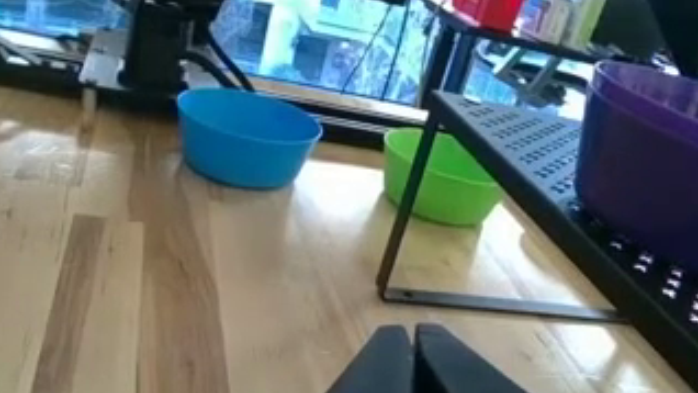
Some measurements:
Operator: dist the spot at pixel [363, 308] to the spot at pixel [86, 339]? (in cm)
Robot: 17
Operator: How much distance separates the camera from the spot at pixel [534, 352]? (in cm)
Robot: 45
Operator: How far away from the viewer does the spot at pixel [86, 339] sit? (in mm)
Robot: 348
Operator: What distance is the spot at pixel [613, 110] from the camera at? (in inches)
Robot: 10
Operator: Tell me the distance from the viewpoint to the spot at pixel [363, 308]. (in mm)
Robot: 442
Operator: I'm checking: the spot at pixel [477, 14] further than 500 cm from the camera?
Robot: No.
